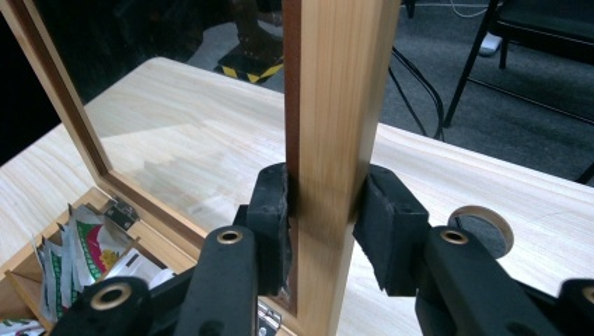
Give the depth of point 562,121 relative to the camera. (Unit: millimetres) Number only. 1072
Find the distance between point 465,157 and the camera. (Unit: millimetres) Number only. 306
Between point 464,226 and point 31,150, what's closest to the camera? point 464,226
Not the pixel distance, the real one: how far is point 465,157 from point 405,262, in millimetres? Number only. 274
From the camera's point of view, is point 405,262 more than 200 millimetres away? (Y/N) N.
Measure the straight-line distance from point 523,51 to point 464,226. (Unit: millimetres) Number only. 1471
depth of point 447,147
(Unit: millimetres) Number only. 316
What depth does the camera see point 523,51 at, in millimetres? Number only. 1327
